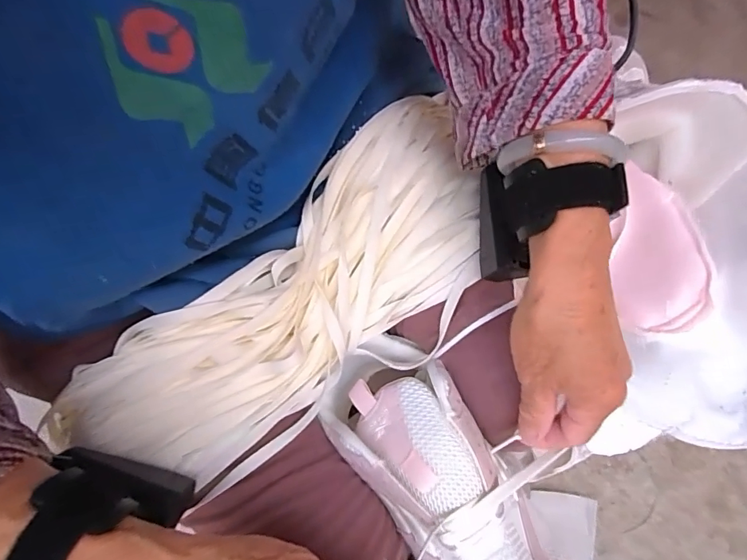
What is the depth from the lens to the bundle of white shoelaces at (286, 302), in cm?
30.6
